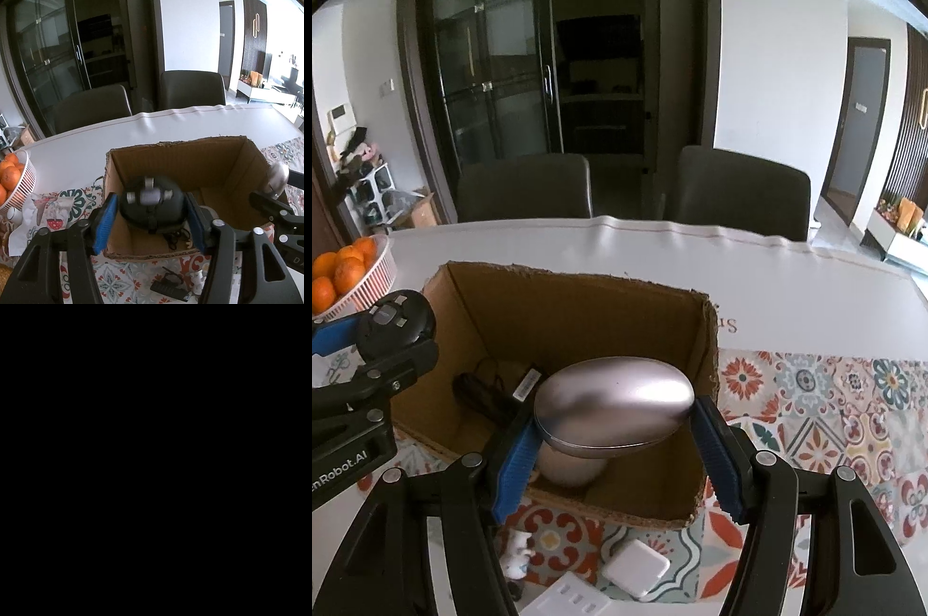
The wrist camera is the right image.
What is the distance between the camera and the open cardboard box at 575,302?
0.218 metres
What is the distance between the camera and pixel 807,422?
0.264 metres
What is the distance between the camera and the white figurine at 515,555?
0.167 metres
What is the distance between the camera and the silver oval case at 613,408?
0.090 metres
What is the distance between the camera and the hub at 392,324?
0.120 metres
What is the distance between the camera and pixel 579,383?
0.094 metres
